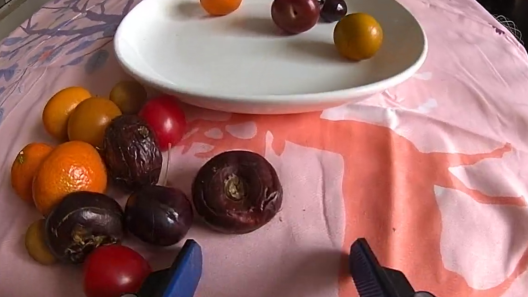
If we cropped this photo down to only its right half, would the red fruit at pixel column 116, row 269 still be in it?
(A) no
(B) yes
A

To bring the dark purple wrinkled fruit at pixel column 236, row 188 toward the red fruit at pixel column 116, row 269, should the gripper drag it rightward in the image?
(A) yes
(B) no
B

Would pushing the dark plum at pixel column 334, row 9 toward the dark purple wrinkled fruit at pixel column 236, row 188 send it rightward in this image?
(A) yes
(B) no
B

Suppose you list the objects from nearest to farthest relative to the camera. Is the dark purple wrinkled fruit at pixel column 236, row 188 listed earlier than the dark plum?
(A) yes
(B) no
A

